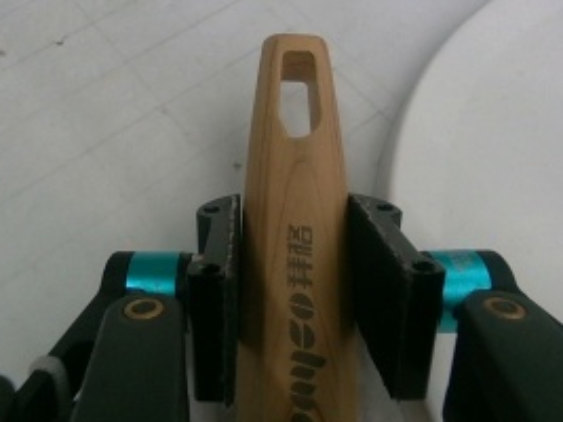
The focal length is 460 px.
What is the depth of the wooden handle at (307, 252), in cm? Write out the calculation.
Physical span ≈ 1.9 cm
Edge pixels: (245, 252), (344, 252)
Span in pixels = 344 − 245 = 99 px
Depth = focal length × physical span / span in pixels = 460 × 1.9 / 99 = 8.8 cm
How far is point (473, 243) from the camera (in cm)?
10.4
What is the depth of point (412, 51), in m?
0.140
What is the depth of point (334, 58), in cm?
13.9
